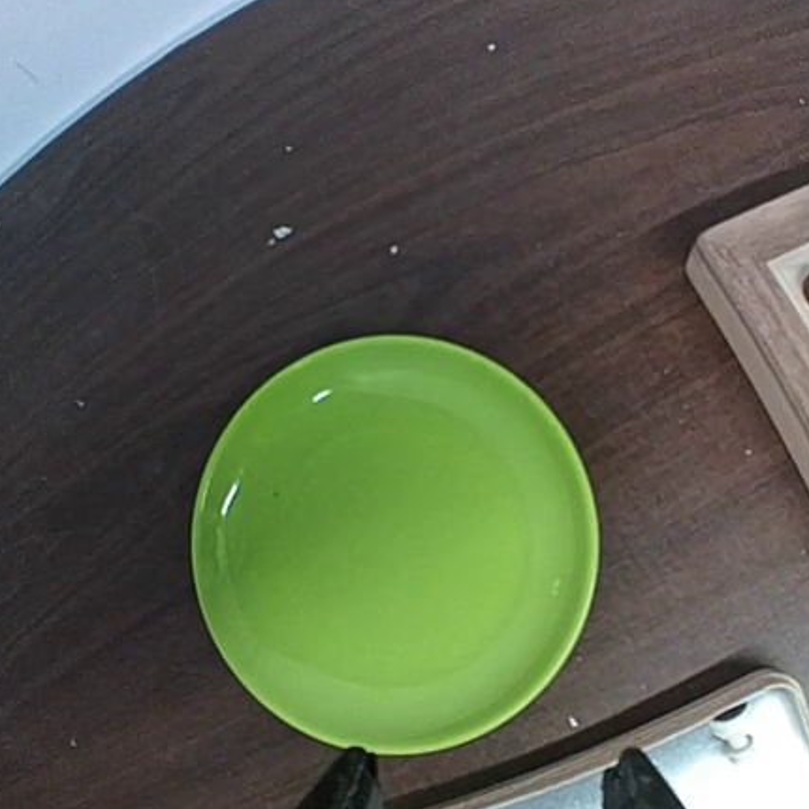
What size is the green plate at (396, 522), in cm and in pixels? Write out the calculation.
True size ≈ 15.0 cm
Edges: (395, 337), (395, 753)
Size in pixels = 753 − 337 = 416 px
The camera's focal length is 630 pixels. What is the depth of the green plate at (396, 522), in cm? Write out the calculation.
Distance from the camera = focal length × true size ÷ size in pixels = 630 × 15.0 ÷ 416 = 22.7 cm
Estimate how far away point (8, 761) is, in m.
0.237
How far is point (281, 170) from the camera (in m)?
0.271
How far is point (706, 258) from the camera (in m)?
0.217
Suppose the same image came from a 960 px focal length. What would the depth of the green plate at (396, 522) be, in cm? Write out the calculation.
Distance from the camera = focal length × true size ÷ size in pixels = 960 × 15.0 ÷ 416 = 34.6 cm
